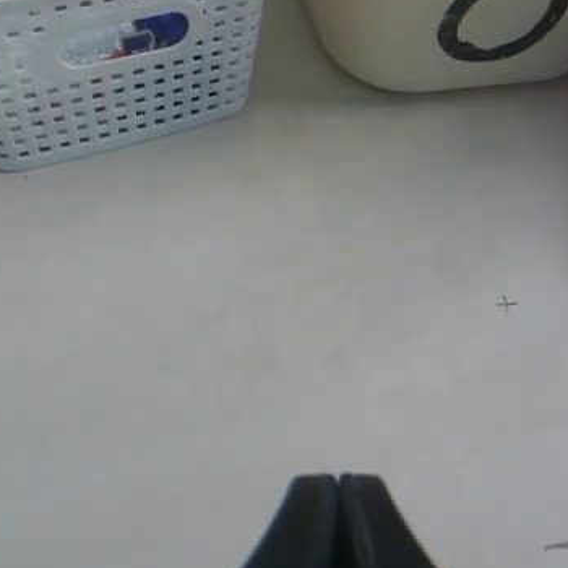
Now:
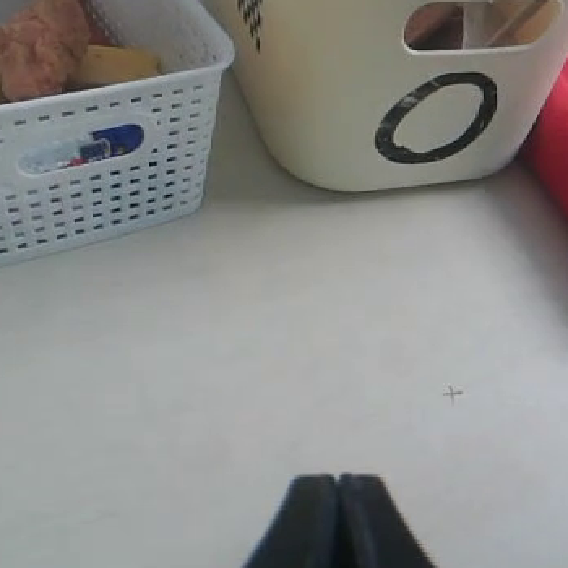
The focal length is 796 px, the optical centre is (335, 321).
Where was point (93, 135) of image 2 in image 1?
[136, 24]
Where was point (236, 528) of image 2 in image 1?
[282, 439]
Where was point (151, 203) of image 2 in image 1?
[196, 101]
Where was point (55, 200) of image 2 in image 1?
[98, 95]
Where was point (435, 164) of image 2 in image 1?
[501, 63]
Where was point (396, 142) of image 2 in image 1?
[460, 36]
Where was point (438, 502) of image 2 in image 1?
[490, 420]
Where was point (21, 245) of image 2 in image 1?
[64, 144]
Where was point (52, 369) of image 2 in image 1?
[97, 272]
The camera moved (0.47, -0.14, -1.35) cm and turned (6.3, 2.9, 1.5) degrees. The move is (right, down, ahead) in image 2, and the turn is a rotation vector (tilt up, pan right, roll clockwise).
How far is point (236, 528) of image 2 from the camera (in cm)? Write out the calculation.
Same point in image 1: (282, 439)
Lens distortion: small
Corrected for the turn = (282, 439) rotated by (-6.3, -2.9, -1.5) degrees = (244, 533)
Disparity in x = 244 - 236 = 8 px, too small to triangulate
Estimated depth ≈ 30.2 cm
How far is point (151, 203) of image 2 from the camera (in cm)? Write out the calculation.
Same point in image 1: (196, 101)
Lens distortion: small
Corrected for the turn = (196, 101) rotated by (-6.3, -2.9, -1.5) degrees = (153, 195)
Disparity in y = 195 - 203 = -8 px, too small to triangulate
Estimated depth ≈ 38.2 cm
